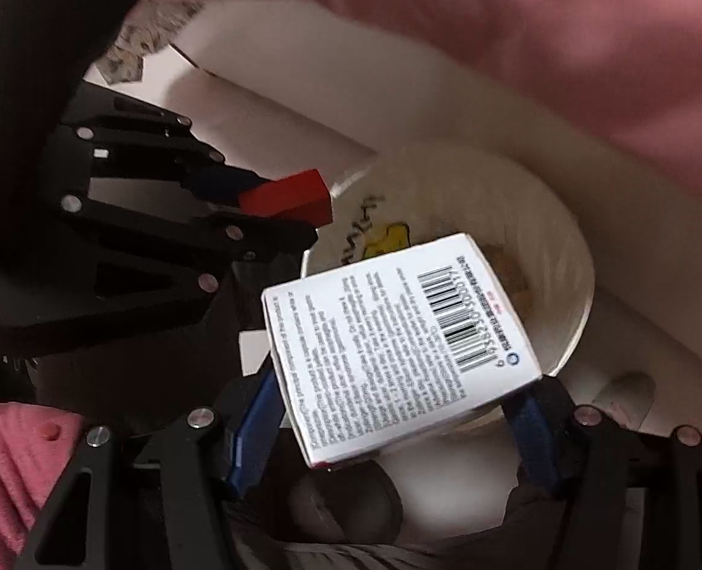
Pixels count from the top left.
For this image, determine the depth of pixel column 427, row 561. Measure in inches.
7.9 in.

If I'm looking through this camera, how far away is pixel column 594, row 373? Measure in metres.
0.453 m.

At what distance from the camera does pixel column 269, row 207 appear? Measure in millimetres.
154 mm.

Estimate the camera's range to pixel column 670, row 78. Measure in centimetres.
5.7 cm.

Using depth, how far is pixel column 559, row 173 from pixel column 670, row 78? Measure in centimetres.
22.6 cm.

